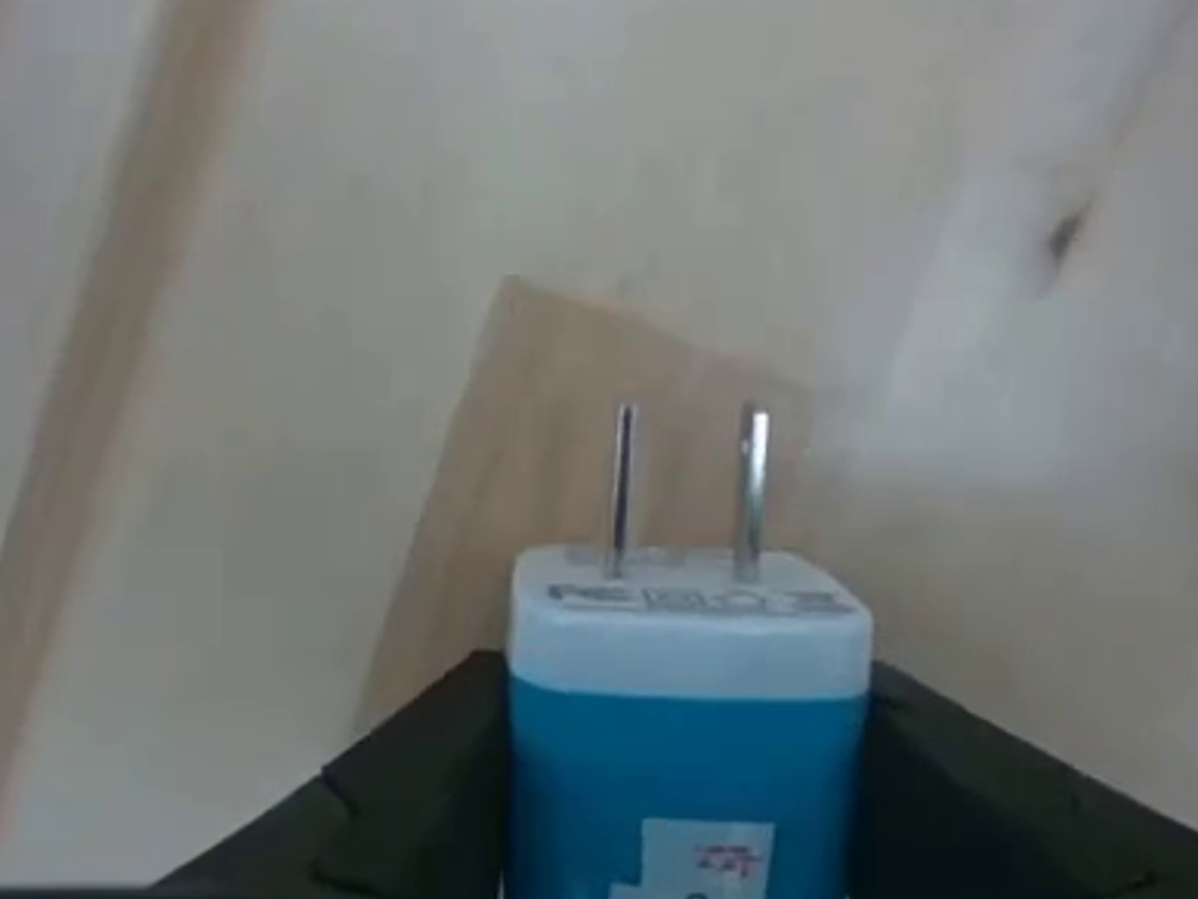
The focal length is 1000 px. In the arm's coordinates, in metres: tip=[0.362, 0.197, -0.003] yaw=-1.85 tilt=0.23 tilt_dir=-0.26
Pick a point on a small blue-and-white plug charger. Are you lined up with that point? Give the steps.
Small blue-and-white plug charger: pixel (683, 786)
Where the gripper would land: (667, 685)
Gap right in the picture ≈ -0.002 m
Gap up in the picture ≈ -0.002 m
Picture right, in the arm's axes = (cos(yaw), sin(yaw)) = (cos(-1.85), sin(-1.85)) = (-0.276, -0.961)
Picture up, in the arm's axes = (-sin(yaw), cos(yaw)) = (0.961, -0.276)
Move = gap right × picture right + gap up × picture up = -0.002 × (-0.276, -0.961) + (-0.002) × (0.961, -0.276) = (-0.001, 0.002) m
Target = tip + move = (0.362, 0.197) + (-0.001, 0.002) = (0.361, 0.199) m
Distance to move = √((-0.001)² + 0.002²) = 0.002 m
Lined up (within 0.02 m)? 0.002 < 0.02, so yes
